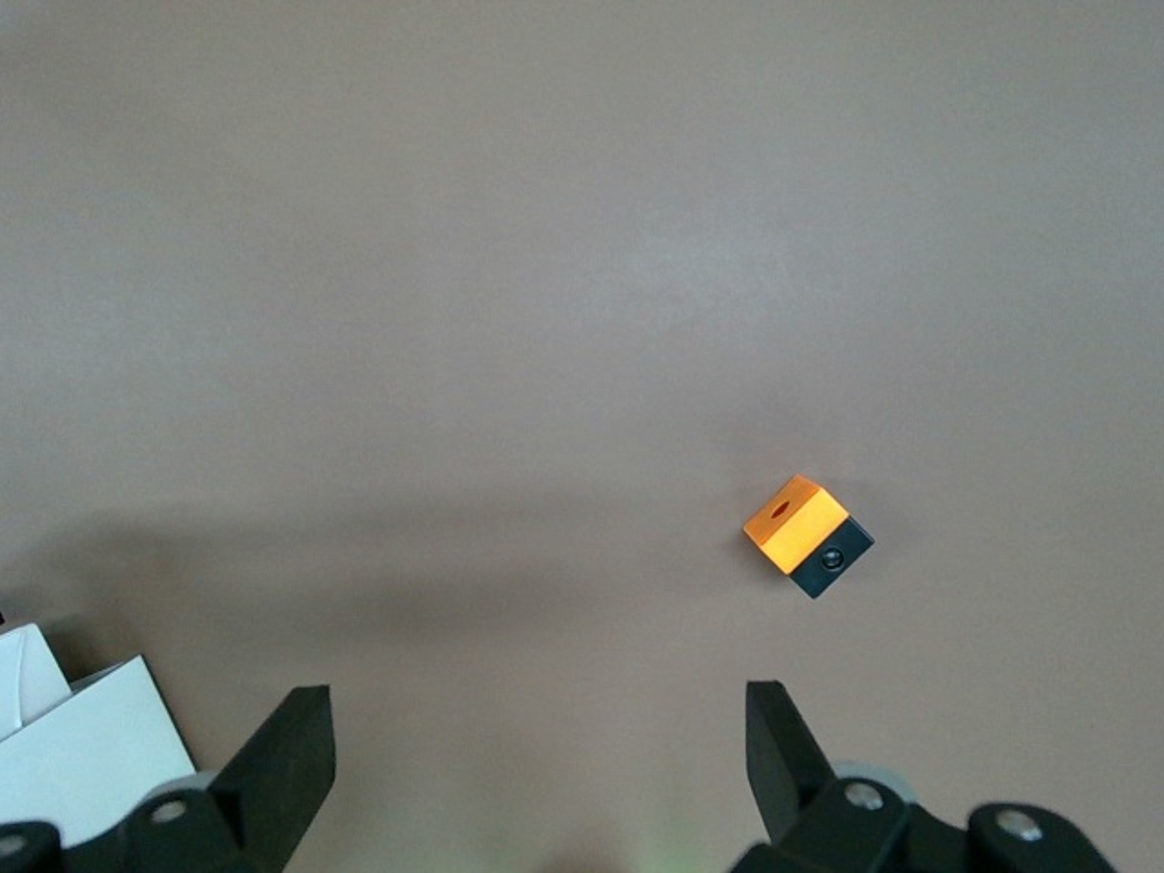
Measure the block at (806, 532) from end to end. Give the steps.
Real size ≈ 8.7 cm
Endpoints: (772, 498), (844, 570)
Size in pixels = √((844 − 772)² + (570 − 498)²) = 102 px
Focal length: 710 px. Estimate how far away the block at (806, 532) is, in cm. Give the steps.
Distance from the camera = focal length × real size ÷ size in pixels = 710 × 8.7 ÷ 102 = 60.6 cm
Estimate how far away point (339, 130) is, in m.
0.620
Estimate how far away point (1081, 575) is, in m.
0.649
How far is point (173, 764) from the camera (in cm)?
65.4
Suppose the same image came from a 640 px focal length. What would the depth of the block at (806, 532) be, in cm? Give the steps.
Distance from the camera = focal length × real size ÷ size in pixels = 640 × 8.7 ÷ 102 = 54.6 cm
